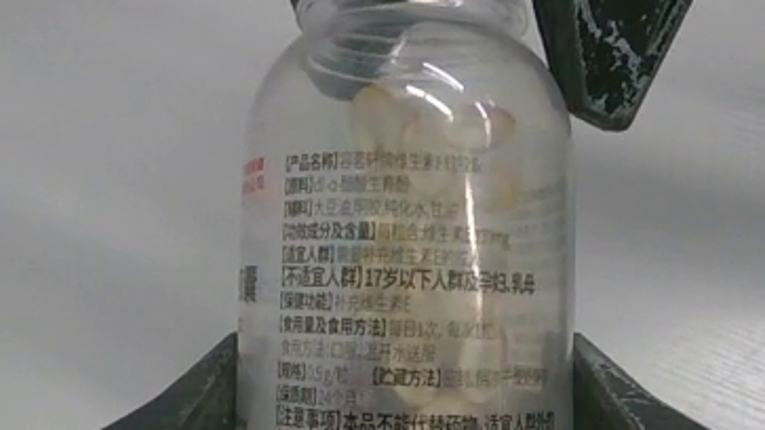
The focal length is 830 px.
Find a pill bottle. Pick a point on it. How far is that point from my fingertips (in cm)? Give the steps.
Where the fingertips would meet: at (412, 353), depth ≈ 14.9 cm
Pill bottle: at (407, 275), depth ≈ 10.3 cm
Ahead = object depth - fingertip depth = 10.3 - 14.9 = -4.6 cm
Right of the fingertips ≈ 0.0 cm
Down from the fingertips ≈ -1.5 cm
Distance = √(ahead² + right² + down²) = √((-4.6)² + 0.0² + (-1.5)²) = 4.8 cm
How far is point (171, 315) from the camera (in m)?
0.449
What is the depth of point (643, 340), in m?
0.400
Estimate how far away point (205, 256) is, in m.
0.458
